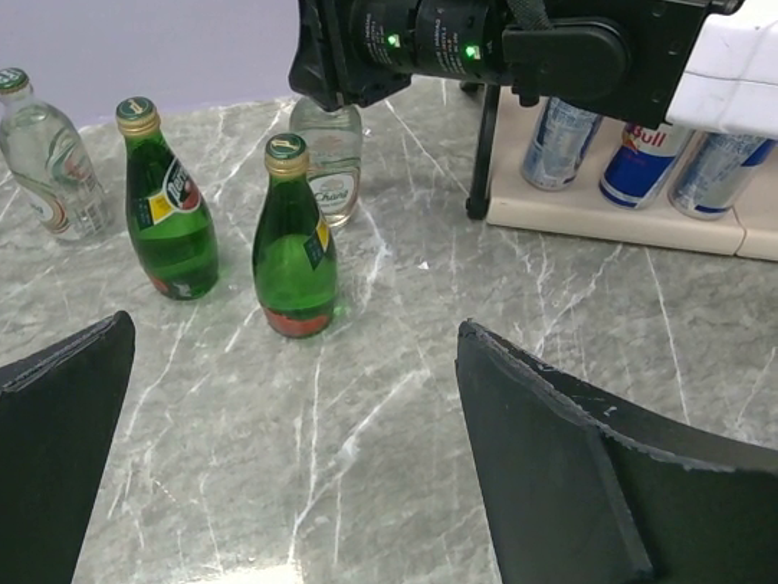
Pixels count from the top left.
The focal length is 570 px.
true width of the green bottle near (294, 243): 5.5 centimetres
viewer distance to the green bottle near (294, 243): 39.3 centimetres
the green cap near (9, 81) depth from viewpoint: 43.1 centimetres
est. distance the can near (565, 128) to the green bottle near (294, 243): 27.6 centimetres
